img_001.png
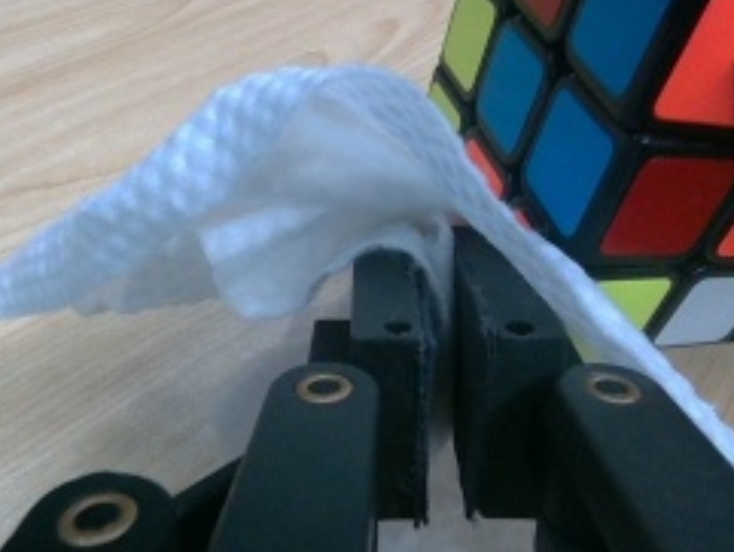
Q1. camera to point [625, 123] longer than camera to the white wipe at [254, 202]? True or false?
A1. false

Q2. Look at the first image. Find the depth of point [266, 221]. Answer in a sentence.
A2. The camera is 10.2 cm from point [266, 221].

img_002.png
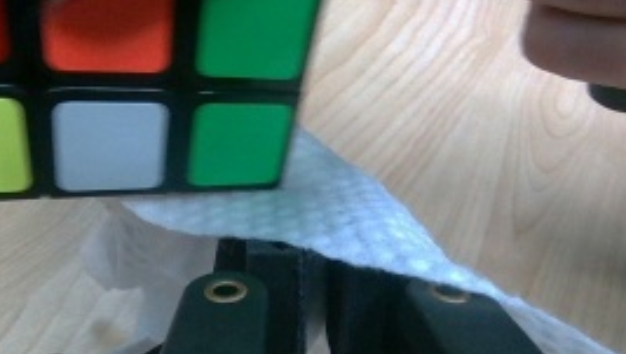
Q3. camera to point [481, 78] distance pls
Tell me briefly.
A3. 29.3 cm.

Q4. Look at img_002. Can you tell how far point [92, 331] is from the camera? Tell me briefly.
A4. Close to 15.1 cm.

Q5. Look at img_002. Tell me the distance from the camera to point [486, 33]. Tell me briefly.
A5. Maybe 32.8 cm.

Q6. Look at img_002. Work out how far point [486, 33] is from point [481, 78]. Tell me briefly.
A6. About 5.1 cm, straight-line.

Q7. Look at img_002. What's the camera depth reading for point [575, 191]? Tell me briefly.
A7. Approximately 24.3 cm.

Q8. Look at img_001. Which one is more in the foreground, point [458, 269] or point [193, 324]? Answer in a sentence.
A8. The closer one is point [458, 269].

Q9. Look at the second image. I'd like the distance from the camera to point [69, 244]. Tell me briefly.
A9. 17.0 cm, roughly.

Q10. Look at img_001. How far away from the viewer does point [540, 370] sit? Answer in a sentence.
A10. It's 7.5 cm away.

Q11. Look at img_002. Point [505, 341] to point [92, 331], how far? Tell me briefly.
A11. 13.1 cm or so.

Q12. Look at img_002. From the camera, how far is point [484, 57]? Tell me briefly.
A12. 30.9 cm.

